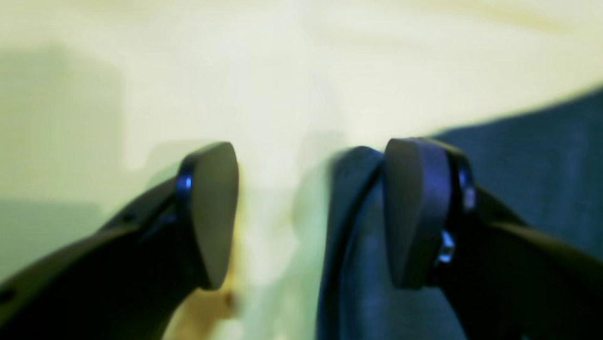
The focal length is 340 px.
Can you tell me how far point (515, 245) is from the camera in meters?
0.07

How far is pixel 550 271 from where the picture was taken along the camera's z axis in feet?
0.19

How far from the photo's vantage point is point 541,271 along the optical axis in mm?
60

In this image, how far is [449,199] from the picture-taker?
0.08 m

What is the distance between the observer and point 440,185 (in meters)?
0.08

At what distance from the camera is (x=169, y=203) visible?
0.278 ft

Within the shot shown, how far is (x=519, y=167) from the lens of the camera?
17.2cm
